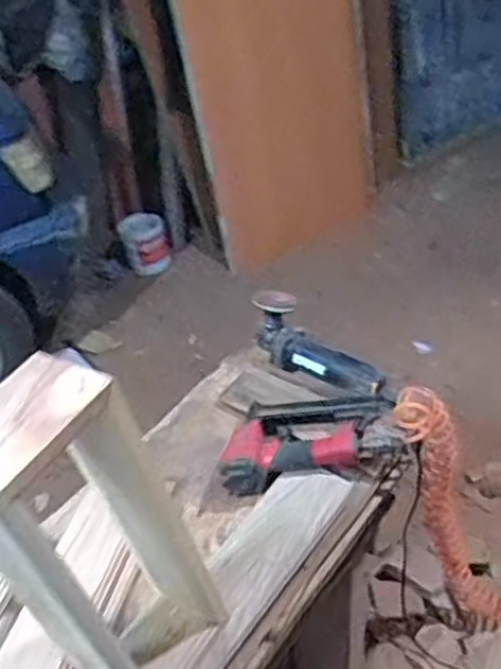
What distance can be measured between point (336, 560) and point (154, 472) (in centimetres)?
43.8

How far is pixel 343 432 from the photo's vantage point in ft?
3.62

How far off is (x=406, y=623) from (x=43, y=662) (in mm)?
890

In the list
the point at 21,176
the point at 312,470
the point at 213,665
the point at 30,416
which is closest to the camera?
the point at 30,416

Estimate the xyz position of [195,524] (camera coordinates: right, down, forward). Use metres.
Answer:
(-0.079, 0.275, 1.081)

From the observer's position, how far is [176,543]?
0.79 metres

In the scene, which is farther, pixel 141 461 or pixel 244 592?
pixel 244 592

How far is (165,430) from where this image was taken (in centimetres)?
121.2

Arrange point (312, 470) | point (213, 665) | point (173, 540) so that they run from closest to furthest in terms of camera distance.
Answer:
1. point (173, 540)
2. point (213, 665)
3. point (312, 470)

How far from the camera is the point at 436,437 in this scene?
1.20 meters

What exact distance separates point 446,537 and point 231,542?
620 millimetres

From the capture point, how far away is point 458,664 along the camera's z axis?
146.8cm

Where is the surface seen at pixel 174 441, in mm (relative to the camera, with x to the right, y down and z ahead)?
(-121, 172, 1200)

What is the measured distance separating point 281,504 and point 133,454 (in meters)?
0.41

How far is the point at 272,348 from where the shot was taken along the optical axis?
1.31 m

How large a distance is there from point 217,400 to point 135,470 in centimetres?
55.3

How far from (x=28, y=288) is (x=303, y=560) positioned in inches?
68.71

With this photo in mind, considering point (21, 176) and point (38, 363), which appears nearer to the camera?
point (38, 363)

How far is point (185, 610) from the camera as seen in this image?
35.40 inches

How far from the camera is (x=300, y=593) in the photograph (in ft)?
3.26

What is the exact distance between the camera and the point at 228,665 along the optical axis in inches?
35.66

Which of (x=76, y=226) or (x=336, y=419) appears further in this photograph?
(x=76, y=226)

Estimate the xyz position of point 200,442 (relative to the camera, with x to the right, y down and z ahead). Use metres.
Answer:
(-0.079, 0.175, 1.201)
